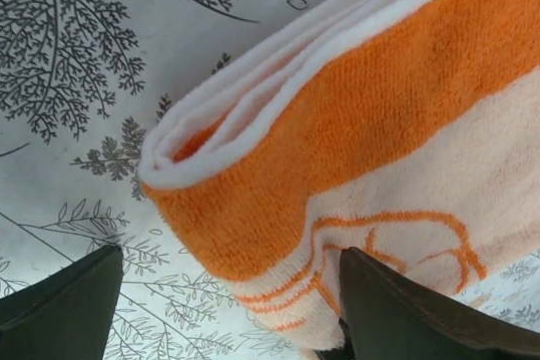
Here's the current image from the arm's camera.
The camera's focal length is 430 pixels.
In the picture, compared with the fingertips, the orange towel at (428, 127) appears higher.
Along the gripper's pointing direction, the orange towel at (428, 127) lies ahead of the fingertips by 0.031 m.
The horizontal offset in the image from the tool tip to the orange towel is 0.067 m right.
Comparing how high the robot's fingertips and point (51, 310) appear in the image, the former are higher.
